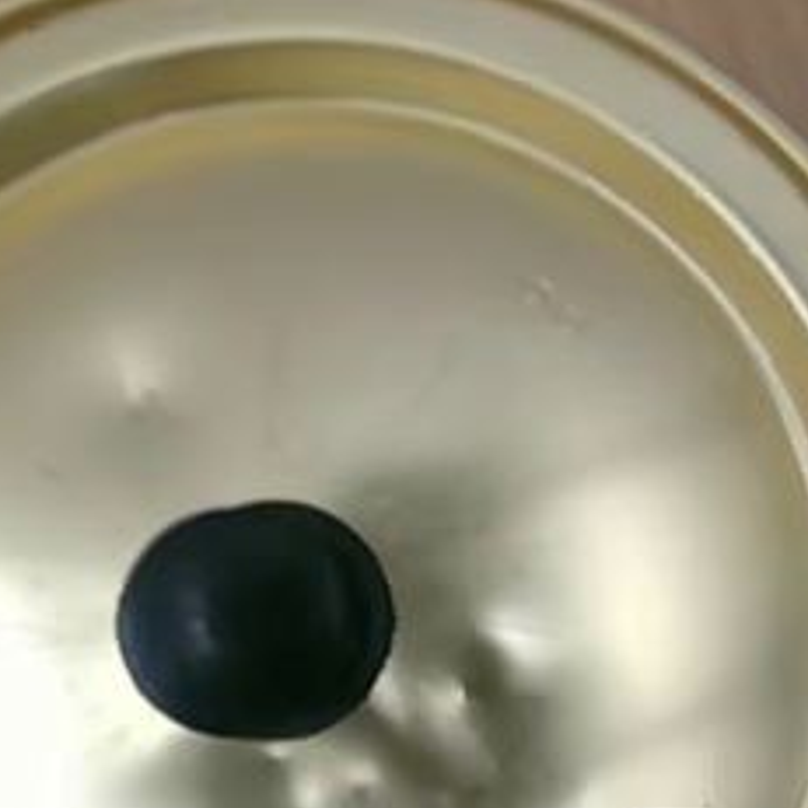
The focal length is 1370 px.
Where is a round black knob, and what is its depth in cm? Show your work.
Location: (253, 606)
Edge pixels: (257, 505), (257, 739)
Span in the image = 739 - 505 = 234 px
Real span ≈ 2.4 cm
Distance = focal length * real span / span in the image = 1370 * 2.4 / 234 = 14.1 cm
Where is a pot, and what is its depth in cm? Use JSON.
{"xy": [302, 421], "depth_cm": 16.8}
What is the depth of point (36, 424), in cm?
17.1
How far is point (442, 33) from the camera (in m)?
0.17
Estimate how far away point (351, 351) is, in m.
0.17
